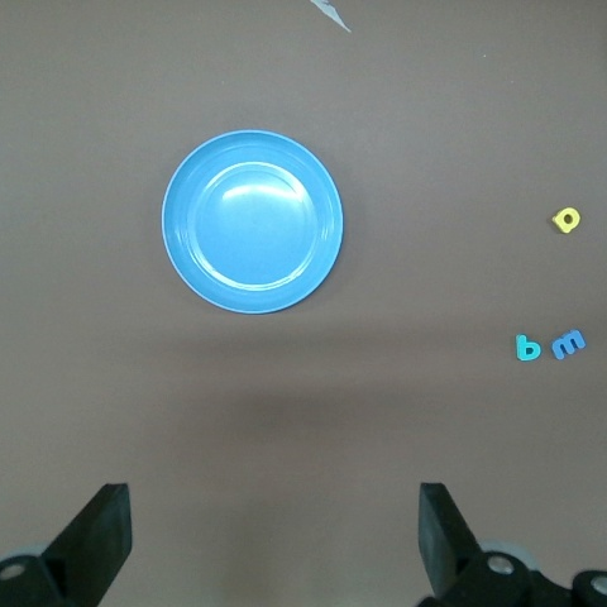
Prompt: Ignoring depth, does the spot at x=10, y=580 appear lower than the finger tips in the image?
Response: yes

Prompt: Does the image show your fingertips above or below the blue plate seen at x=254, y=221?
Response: below

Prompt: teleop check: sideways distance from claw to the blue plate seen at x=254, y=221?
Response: left 50 mm

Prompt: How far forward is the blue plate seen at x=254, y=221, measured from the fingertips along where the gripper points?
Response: 400 mm

